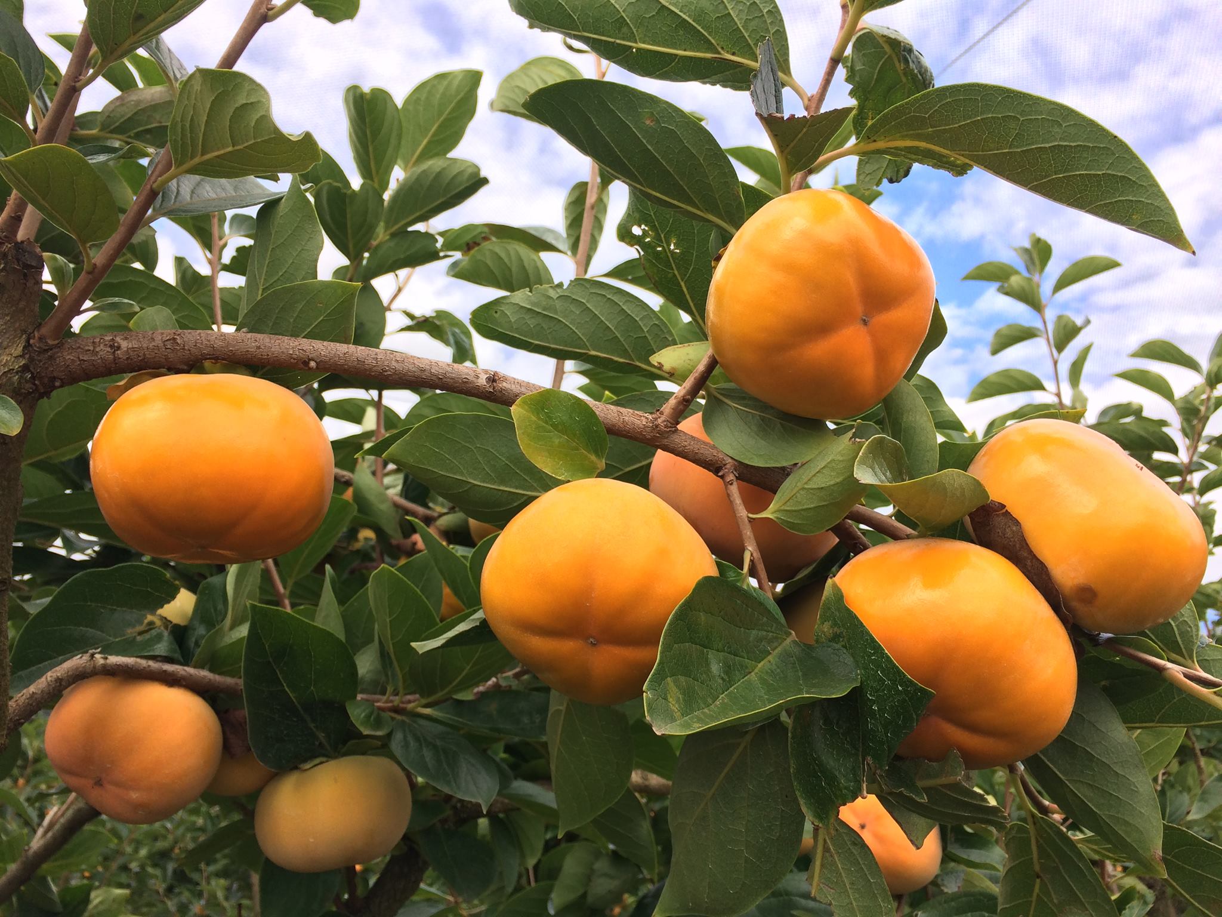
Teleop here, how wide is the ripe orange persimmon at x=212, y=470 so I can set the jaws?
82mm
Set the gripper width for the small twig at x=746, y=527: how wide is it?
4mm
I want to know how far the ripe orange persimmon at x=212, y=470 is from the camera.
396mm
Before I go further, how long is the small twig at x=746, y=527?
45mm
